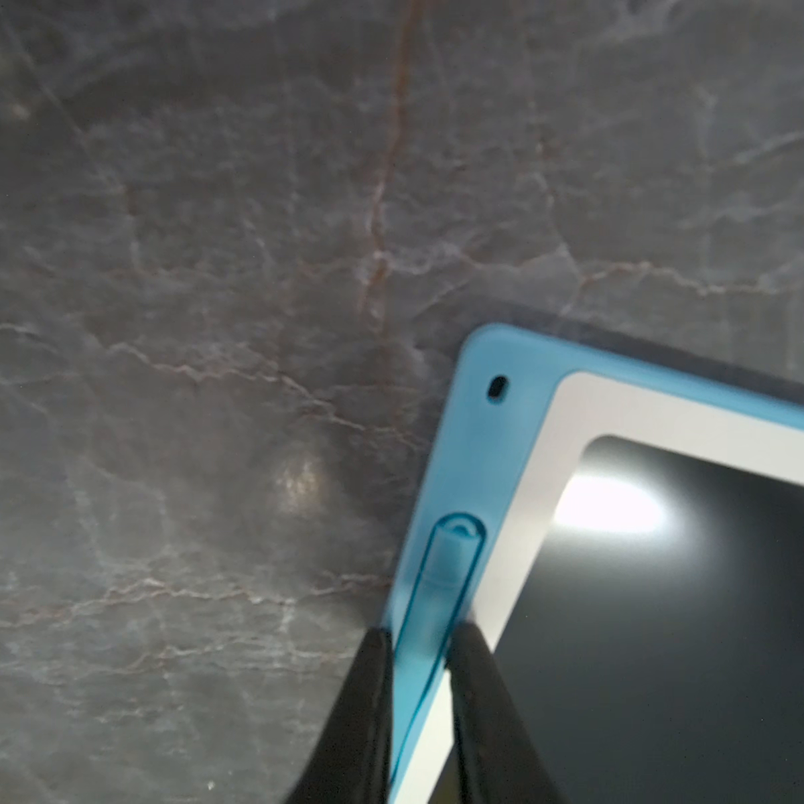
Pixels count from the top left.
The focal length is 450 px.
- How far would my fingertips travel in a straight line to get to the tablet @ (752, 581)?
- 6.8 centimeters
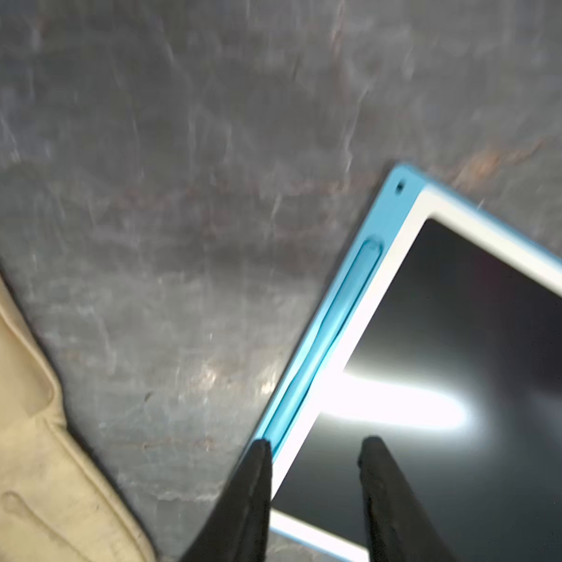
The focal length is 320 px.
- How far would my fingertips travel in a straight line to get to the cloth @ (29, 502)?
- 16.6 centimeters
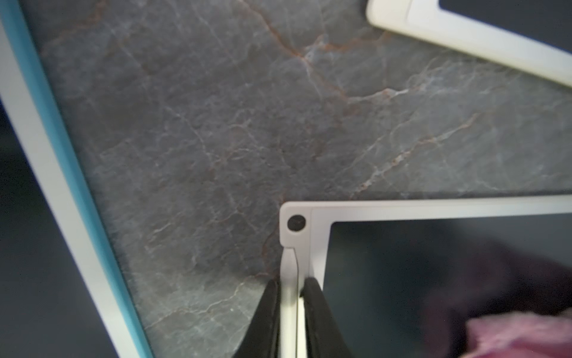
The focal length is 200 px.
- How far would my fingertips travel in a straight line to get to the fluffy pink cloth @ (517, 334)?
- 13.1 centimeters
